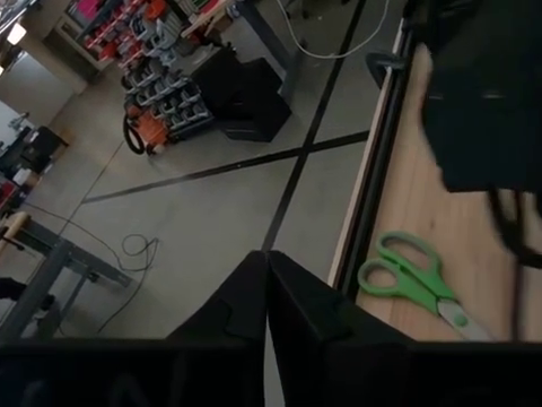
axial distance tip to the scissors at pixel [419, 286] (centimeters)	19.8
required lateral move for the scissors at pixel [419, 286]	right
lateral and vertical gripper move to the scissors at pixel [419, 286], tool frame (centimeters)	right 15.7, down 13.0
